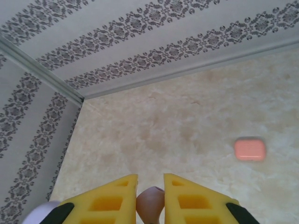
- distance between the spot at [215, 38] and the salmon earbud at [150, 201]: 21 inches.
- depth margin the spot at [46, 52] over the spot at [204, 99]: 5 inches.
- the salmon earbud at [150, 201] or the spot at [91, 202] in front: The spot at [91, 202].
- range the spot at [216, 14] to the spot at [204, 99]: 9 inches.
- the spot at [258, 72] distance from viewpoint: 19 inches.
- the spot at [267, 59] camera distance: 19 inches.
